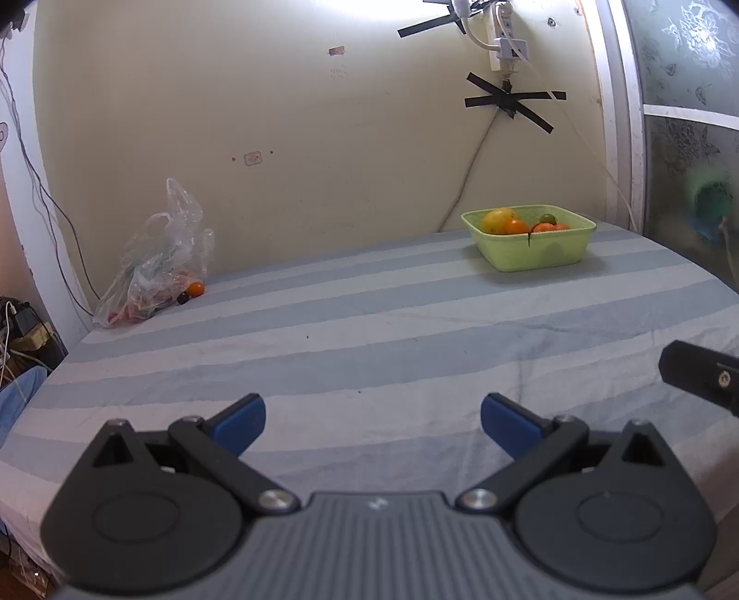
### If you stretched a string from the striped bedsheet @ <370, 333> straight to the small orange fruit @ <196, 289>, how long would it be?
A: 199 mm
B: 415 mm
B

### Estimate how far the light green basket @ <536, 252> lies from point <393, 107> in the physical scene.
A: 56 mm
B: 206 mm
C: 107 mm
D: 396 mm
D

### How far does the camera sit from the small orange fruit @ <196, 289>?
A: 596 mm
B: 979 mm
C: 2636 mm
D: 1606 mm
A

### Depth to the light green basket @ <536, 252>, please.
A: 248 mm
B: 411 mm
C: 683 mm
B

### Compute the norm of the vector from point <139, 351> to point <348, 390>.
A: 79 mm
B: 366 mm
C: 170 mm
B

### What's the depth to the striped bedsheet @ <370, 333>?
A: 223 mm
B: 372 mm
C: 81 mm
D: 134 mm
B

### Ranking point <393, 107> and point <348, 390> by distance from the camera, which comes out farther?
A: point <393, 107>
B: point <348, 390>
A

